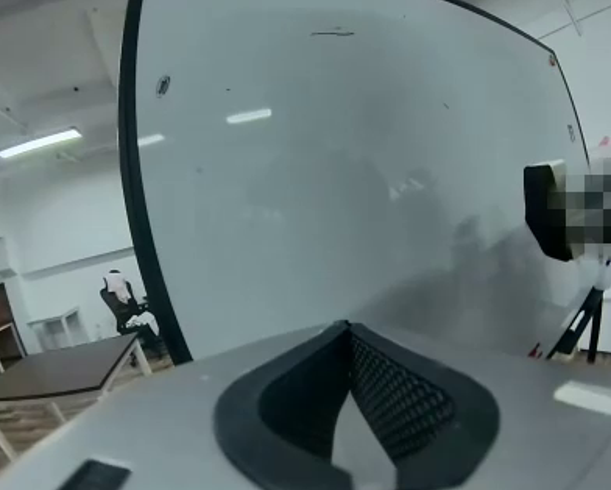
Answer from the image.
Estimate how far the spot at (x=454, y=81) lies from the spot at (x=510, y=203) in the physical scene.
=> 24 cm.
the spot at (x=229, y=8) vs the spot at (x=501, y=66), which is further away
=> The spot at (x=501, y=66).
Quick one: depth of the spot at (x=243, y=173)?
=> 23 cm.
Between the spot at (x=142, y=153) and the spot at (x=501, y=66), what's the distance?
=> 67 cm.
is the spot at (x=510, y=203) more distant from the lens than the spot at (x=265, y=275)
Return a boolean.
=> True
